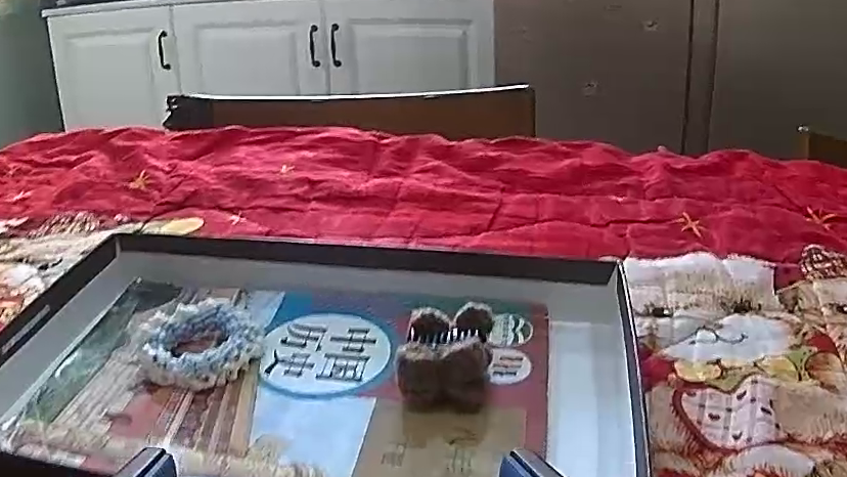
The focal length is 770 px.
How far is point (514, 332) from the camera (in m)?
0.411
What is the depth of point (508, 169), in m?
0.639
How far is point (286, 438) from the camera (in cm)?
34.9
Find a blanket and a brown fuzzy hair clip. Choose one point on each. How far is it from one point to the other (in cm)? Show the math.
Blanket: pixel (448, 186), depth ~ 61.6 cm
Brown fuzzy hair clip: pixel (445, 360), depth ~ 35.1 cm
Gap in the image plane ~ 11.9 cm
Depth gap = 61.6 - 35.1 = 26.5 cm
Distance = sqrt(gap in the image plane**2 + depth gap**2) = sqrt(11.9**2 + 26.5**2) = 29.0 cm
